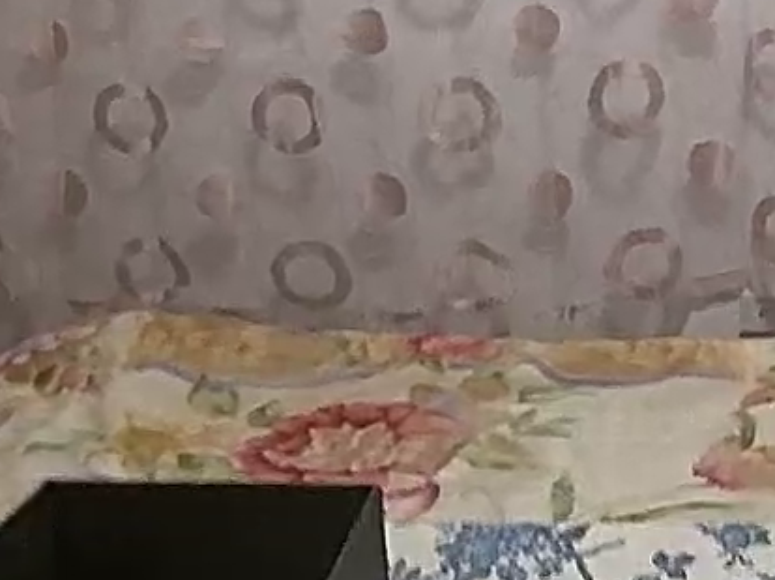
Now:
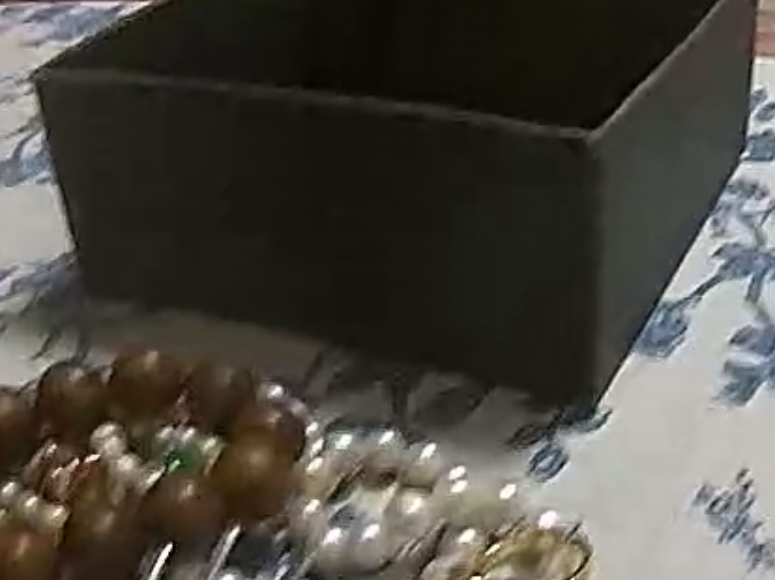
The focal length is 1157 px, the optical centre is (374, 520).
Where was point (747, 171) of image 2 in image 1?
out of view
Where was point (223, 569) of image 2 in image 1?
out of view
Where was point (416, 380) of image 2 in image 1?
out of view
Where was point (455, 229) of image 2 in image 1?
out of view
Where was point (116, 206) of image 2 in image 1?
out of view
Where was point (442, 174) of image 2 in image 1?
out of view
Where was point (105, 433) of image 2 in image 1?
out of view
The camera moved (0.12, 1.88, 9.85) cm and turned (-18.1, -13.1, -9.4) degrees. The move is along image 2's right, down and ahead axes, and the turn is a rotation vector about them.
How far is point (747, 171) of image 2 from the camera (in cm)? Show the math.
Same point in image 1: out of view, so can't triangulate
Depth by eye ≈ 28.7 cm
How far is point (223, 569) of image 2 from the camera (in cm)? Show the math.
Same point in image 1: out of view, so can't triangulate
Depth by eye ≈ 18.5 cm
